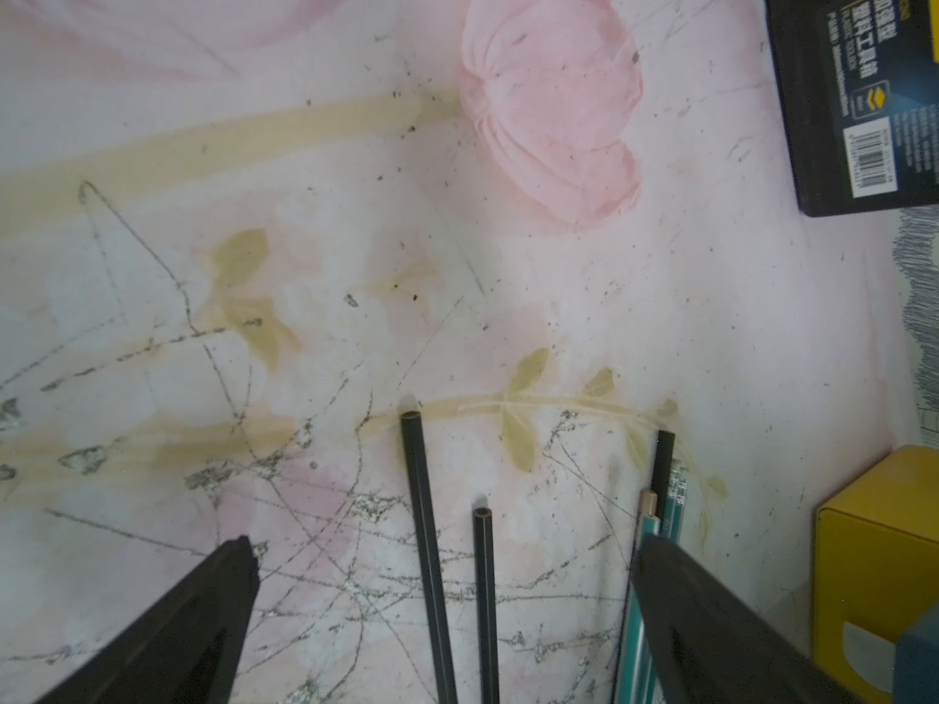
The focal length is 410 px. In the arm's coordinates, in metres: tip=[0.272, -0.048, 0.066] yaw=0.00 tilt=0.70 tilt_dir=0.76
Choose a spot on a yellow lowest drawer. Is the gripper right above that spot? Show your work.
Yellow lowest drawer: pixel (902, 529)
Where the gripper would land: (369, 490)
Offset right in the image: about 0.364 m
Offset up in the image: about -0.079 m
Image right, in the arm's axes = (cos(yaw), sin(yaw)) = (cos(0.00), sin(0.00)) = (1.000, 0.000)
Image up, in the arm's axes = (-sin(yaw), cos(yaw)) = (0.000, 1.000)
Move = offset right * image right + offset up * image up = 0.364 * (1.000, 0.000) + (-0.079) * (0.000, 1.000) = (0.364, -0.079) m
Target = tip + move = (0.272, -0.048) + (0.364, -0.079) = (0.636, -0.127) m
Length of the move = sqrt(0.364^2 + (-0.079)^2) = 0.372 m
Lined up (within 0.02 m)? 0.372 >= 0.02, so no
